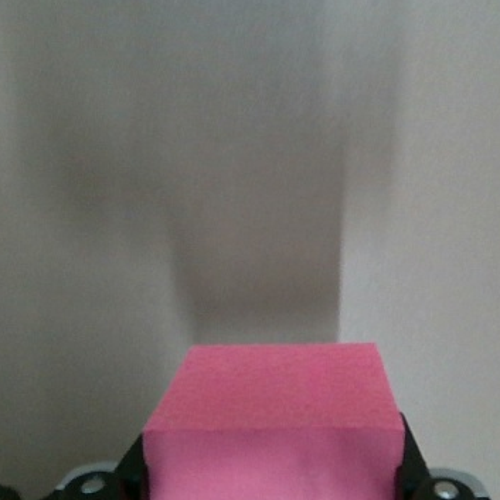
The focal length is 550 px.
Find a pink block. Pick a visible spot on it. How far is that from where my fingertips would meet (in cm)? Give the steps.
Where the fingertips would meet: pixel (281, 454), depth ~ 16.4 cm
Pink block: pixel (275, 439), depth ~ 12.4 cm
Ahead = object depth - fingertip depth = 12.4 - 16.4 = -4.0 cm
Right of the fingertips ~ 0.1 cm
Down from the fingertips ~ -1.8 cm
Distance = sqrt(ahead**2 + right**2 + down**2) = sqrt((-4.0)**2 + 0.1**2 + (-1.8)**2) = 4.4 cm
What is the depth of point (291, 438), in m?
0.125
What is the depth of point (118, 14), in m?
0.204
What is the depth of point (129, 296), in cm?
22.9
